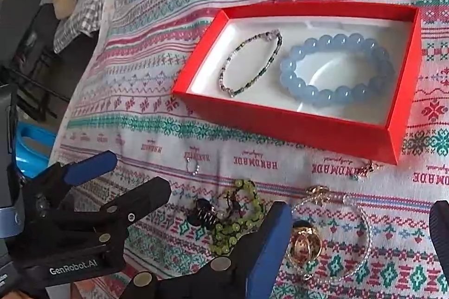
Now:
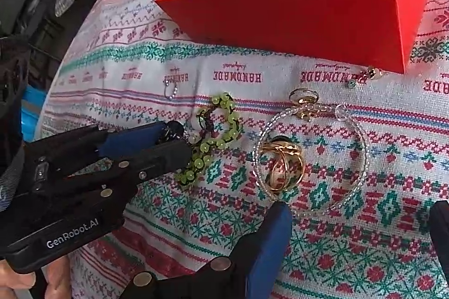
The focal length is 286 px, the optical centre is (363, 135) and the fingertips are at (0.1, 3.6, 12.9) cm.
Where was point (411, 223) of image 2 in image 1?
[406, 283]
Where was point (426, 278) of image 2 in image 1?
out of view
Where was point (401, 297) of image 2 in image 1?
out of view
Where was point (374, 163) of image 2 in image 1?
[376, 240]
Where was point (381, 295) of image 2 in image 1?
out of view
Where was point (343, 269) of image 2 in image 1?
out of view
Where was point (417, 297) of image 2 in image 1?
out of view
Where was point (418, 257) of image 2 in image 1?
out of view
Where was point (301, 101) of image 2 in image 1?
[314, 190]
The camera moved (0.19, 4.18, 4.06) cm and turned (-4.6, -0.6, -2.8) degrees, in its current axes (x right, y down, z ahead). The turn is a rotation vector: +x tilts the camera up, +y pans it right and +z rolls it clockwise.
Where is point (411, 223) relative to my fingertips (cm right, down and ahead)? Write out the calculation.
In image 1: (406, 283)
Lens distortion: too large to triangulate
Depth ≈ 13.1 cm
Right of the camera ≈ 2.3 cm
Down from the camera ≈ 4.2 cm
From the fingertips = (right, down, depth) - fingertips = (2.3, 4.2, 13.1) - (0.1, 3.6, 12.9) = (2.2, 0.6, 0.2) cm
Would the fingertips close on that exact spot? maybe
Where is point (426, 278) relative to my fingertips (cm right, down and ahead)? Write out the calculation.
In image 1: out of view, so can't triangulate
Depth ≈ 11.8 cm
Right of the camera ≈ 3.0 cm
Down from the camera ≈ 6.7 cm
From the fingertips = (right, down, depth) - fingertips = (3.0, 6.7, 11.8) - (0.1, 3.6, 12.9) = (2.9, 3.1, -1.1) cm
Would the fingertips close on that exact spot? no
